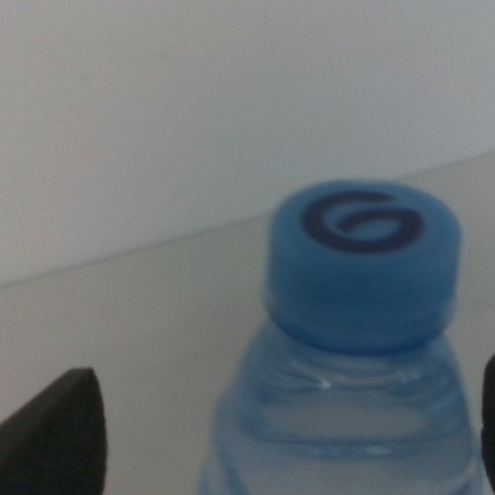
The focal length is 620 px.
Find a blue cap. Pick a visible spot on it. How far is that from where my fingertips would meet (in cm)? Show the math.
Where the fingertips would meet: at (296, 409), depth ≈ 11.9 cm
Blue cap: at (363, 234), depth ≈ 40.2 cm
Ahead = object depth - fingertip depth = 40.2 - 11.9 = 28.3 cm
Right of the fingertips ≈ 5.3 cm
Down from the fingertips ≈ -3.9 cm
Straight-line distance = √(ahead² + right² + down²) = √(28.3² + 5.3² + (-3.9)²) = 29.1 cm
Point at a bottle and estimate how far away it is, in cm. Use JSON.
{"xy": [341, 421], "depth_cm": 28.1}
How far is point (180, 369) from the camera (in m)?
0.306
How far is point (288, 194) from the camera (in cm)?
42.8
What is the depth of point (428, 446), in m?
0.270
